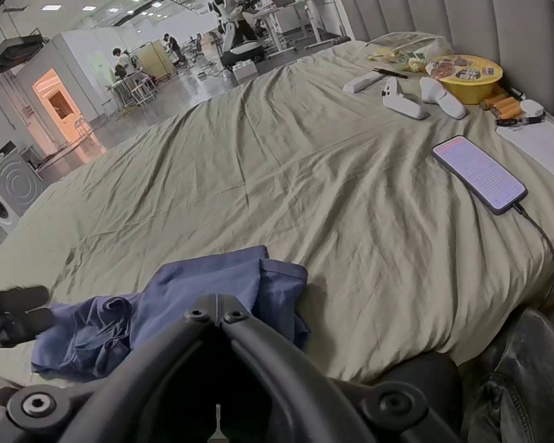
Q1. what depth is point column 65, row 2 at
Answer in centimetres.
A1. 342.6 cm

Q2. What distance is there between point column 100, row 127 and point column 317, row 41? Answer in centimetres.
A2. 519.8 cm

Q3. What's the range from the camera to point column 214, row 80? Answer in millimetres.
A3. 3809 mm

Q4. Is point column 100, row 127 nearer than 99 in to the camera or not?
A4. nope

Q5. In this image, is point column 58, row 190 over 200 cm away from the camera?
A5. nope

